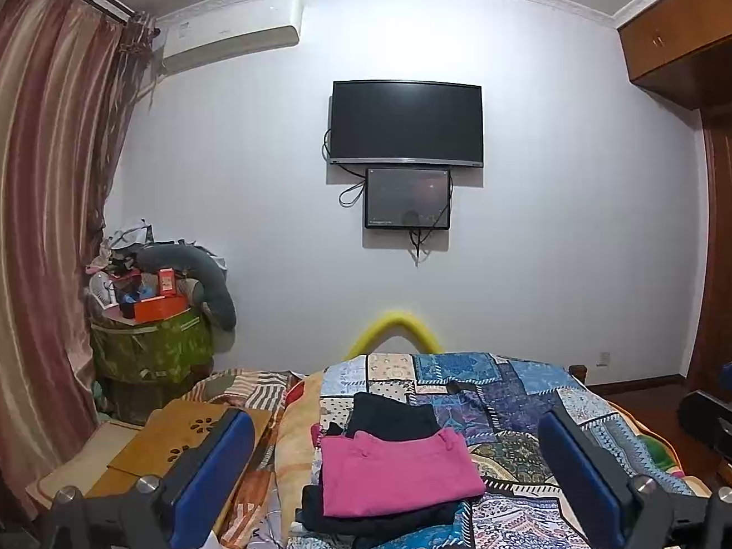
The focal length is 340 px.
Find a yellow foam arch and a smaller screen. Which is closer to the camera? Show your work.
Yellow foam arch: at (396, 327), depth ≈ 173.2 cm
Smaller screen: at (408, 197), depth ≈ 152.6 cm
Depths: 152.6 < 173.2
Closer to the camera: smaller screen
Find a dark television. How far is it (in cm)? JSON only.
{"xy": [406, 122], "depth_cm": 144.1}
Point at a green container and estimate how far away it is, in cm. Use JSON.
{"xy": [150, 347], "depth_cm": 124.7}
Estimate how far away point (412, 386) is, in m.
0.914
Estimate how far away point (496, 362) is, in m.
1.016
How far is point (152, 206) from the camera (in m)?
1.537
